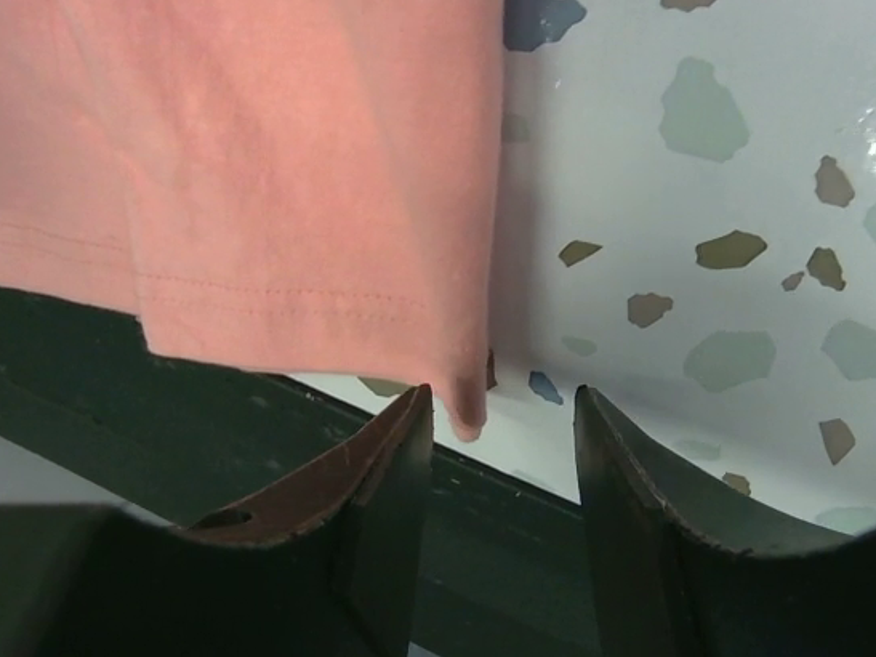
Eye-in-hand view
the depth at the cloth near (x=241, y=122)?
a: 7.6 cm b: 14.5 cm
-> b: 14.5 cm
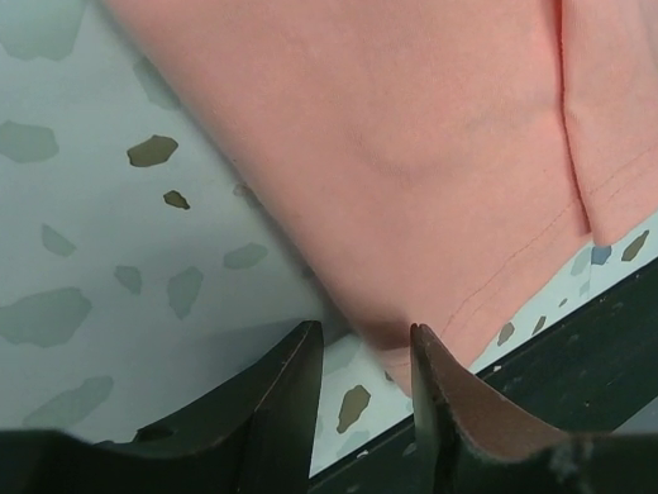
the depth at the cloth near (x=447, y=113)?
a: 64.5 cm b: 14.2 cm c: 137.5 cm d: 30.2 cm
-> b: 14.2 cm
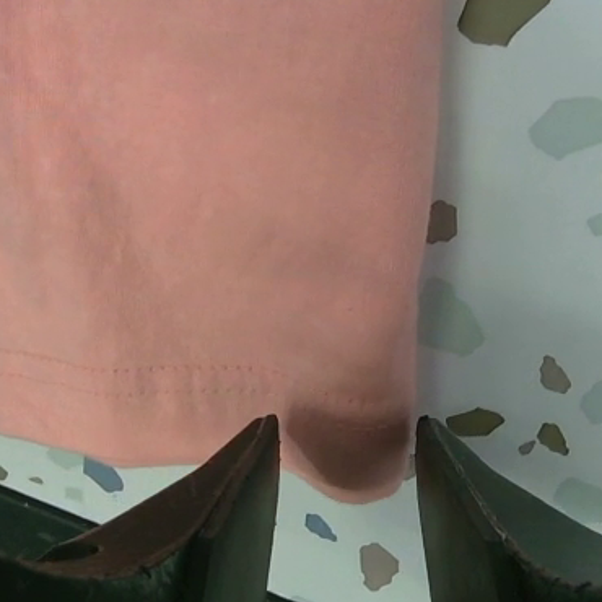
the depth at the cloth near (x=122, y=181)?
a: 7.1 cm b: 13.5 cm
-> b: 13.5 cm
